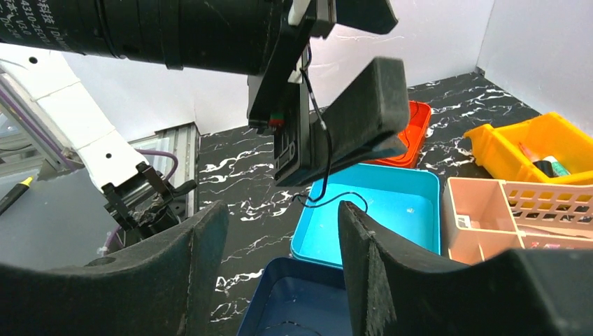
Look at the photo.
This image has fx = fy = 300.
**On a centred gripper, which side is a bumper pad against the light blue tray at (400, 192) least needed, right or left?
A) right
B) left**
B) left

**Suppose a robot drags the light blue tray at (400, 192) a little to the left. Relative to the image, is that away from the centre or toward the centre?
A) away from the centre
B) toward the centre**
B) toward the centre

